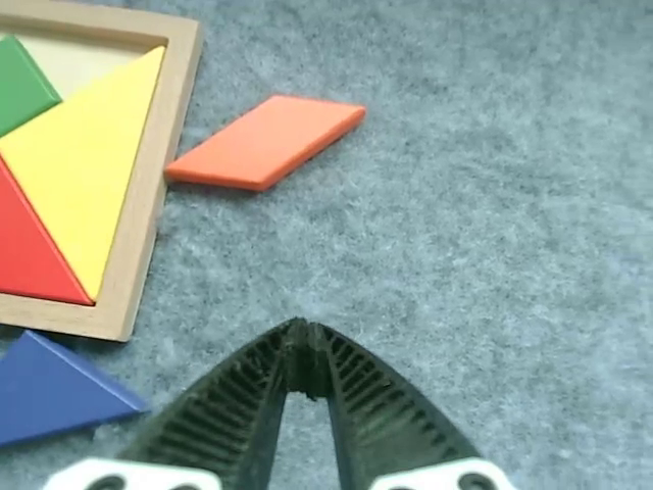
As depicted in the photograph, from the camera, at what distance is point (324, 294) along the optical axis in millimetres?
162

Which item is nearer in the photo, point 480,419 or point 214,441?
point 214,441

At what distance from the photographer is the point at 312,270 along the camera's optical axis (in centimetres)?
16.4

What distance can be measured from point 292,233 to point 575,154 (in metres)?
0.11

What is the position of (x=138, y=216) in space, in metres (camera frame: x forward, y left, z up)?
(0.157, 0.068, 0.010)

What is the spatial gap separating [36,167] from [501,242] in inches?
6.52

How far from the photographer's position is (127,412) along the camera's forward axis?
0.468ft

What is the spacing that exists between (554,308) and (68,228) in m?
0.17

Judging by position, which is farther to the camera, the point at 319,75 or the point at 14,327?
the point at 319,75

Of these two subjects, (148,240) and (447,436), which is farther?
(148,240)

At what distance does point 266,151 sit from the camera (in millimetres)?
164

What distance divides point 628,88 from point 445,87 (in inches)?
2.96

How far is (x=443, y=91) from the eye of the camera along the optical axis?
0.18 meters

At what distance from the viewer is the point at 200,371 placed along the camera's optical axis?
155 millimetres

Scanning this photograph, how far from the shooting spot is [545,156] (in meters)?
0.18

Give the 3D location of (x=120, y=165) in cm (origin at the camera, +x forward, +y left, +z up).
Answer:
(16.1, 7.6, 2.8)

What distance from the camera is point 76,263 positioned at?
0.497 feet
